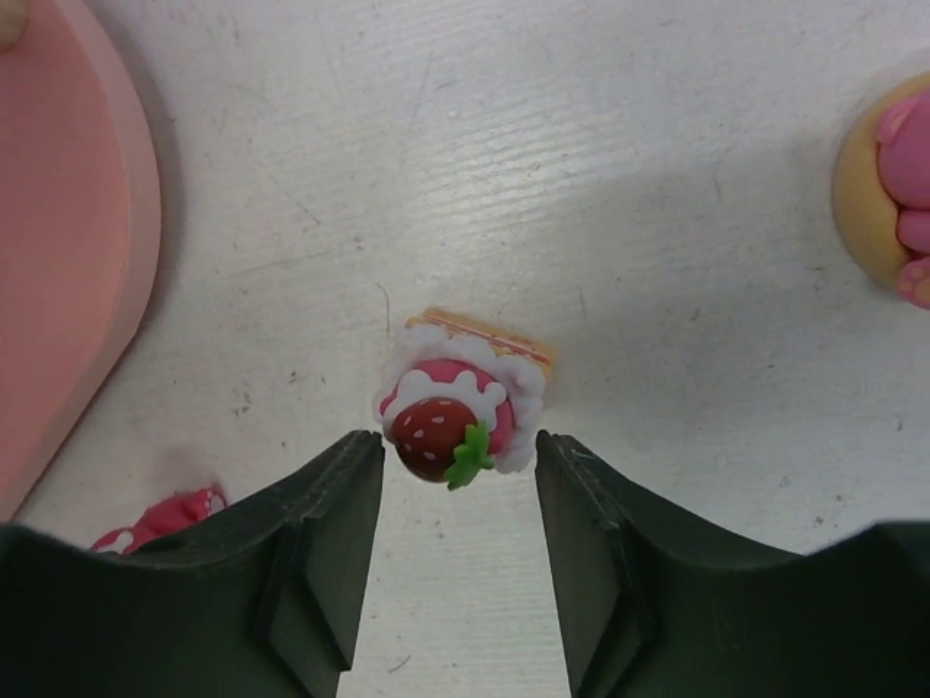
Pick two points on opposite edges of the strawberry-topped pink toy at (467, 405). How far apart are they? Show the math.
Actual size ≈ 4.5 cm
Endpoints: (385, 378), (535, 429)
Size in the image = sqrt((535 - 385)^2 + (429 - 378)^2) = 158 px
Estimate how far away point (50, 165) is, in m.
0.187
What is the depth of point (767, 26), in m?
0.161
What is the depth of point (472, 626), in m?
0.226
